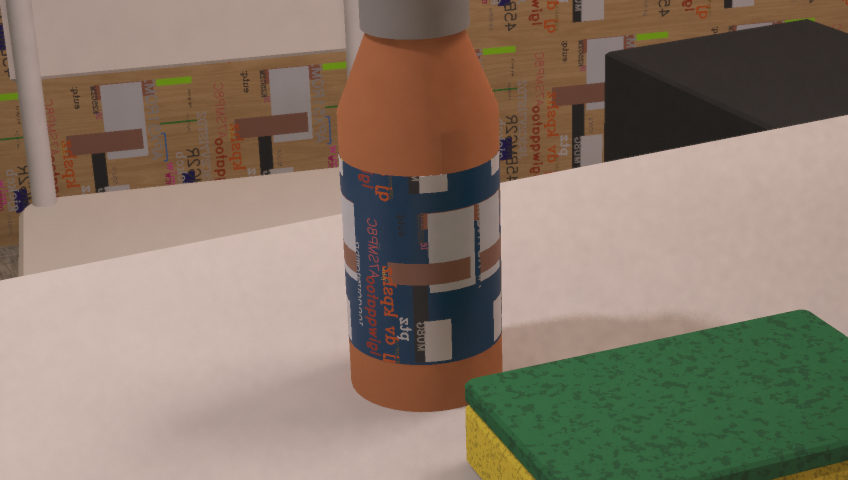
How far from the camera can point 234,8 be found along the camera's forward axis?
1850 mm

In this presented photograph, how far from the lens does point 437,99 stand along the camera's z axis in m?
0.43

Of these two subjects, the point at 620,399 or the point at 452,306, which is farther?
the point at 452,306

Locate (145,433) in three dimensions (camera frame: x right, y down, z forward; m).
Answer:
(-0.078, 0.054, 0.452)

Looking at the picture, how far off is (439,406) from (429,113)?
0.285 ft

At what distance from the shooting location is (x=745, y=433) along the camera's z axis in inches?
15.39

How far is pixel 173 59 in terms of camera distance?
1.86 meters

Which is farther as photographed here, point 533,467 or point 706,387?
point 706,387

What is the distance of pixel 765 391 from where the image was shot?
41.0 centimetres

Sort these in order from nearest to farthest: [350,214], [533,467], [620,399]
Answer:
[533,467], [620,399], [350,214]

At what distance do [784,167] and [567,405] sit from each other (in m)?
0.26

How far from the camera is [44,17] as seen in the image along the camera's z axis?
1805mm

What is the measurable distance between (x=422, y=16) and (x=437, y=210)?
5.2cm

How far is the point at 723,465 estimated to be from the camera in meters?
0.38

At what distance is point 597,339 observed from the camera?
49.8 centimetres

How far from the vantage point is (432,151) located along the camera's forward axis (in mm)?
429

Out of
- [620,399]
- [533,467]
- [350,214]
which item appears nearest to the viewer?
[533,467]

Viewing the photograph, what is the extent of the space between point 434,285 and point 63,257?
1.34 meters

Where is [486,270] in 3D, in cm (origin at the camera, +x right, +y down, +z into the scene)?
(1.7, 0.9, 45.1)

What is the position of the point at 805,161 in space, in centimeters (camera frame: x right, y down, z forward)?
(15.1, -3.1, 63.9)

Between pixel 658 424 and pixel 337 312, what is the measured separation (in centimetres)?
15.4

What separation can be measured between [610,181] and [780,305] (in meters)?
0.12

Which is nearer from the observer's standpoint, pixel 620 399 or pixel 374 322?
pixel 620 399
